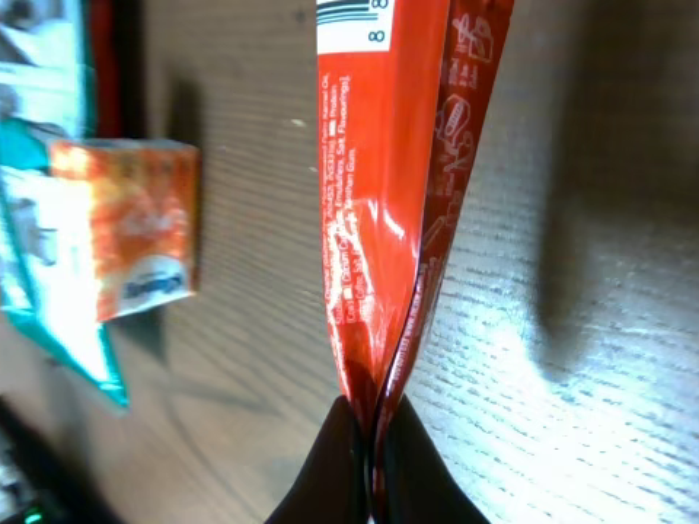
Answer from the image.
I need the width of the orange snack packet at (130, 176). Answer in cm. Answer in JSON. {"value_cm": 4.8}
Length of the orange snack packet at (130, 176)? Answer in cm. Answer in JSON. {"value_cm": 7.4}
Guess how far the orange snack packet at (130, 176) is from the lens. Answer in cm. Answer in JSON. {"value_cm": 18.6}
